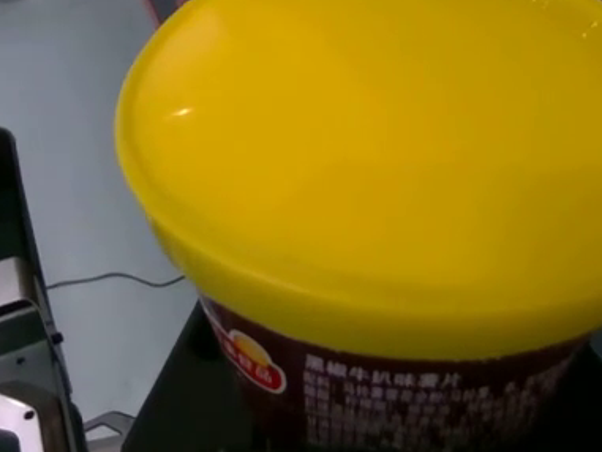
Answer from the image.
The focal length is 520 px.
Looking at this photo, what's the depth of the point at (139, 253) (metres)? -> about 1.46m
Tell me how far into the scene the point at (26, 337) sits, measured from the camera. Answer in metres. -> about 0.45m
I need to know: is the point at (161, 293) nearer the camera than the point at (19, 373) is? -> nope
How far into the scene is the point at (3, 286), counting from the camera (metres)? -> about 0.46m
